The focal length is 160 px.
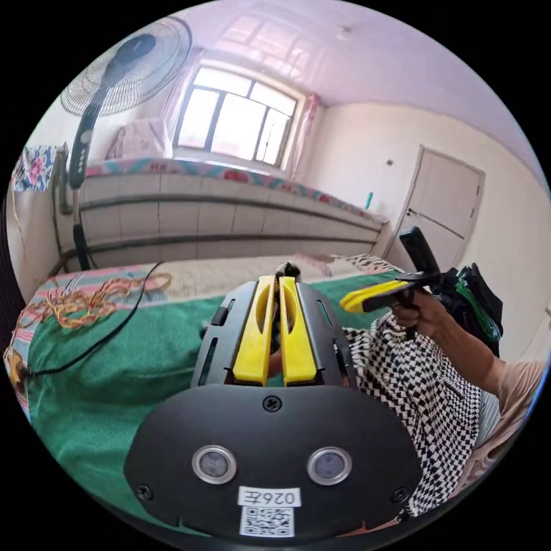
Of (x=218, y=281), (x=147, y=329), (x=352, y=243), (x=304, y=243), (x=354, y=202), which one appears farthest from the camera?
(x=354, y=202)

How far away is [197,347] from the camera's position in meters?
0.284

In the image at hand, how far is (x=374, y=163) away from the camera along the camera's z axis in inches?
92.99

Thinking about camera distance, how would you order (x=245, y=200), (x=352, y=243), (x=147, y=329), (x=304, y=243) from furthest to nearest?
(x=352, y=243), (x=304, y=243), (x=245, y=200), (x=147, y=329)

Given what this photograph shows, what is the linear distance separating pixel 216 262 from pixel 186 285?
200mm

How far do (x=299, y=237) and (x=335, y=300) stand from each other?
116.7 centimetres

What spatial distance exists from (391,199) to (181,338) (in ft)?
11.465

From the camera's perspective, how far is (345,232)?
2023 millimetres

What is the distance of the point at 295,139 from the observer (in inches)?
117.18

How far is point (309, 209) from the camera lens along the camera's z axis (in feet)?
4.797

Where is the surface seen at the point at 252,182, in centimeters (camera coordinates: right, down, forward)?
(-17.9, -71.0, 103.7)

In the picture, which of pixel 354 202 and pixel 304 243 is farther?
pixel 354 202

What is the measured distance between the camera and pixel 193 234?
40.12 inches

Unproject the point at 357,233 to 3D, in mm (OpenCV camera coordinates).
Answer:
(1236, -712, 2231)

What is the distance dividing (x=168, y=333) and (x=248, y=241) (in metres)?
1.092

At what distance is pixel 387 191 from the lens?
7.712 feet

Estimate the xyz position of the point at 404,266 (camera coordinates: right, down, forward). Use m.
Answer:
(2.308, -0.262, 2.383)

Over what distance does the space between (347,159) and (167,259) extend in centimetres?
386.6

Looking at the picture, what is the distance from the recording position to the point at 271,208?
4.097ft

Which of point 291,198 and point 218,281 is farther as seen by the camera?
point 291,198

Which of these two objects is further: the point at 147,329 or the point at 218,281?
the point at 218,281

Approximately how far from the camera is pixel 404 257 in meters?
2.356

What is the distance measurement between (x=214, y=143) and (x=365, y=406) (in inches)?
150.81
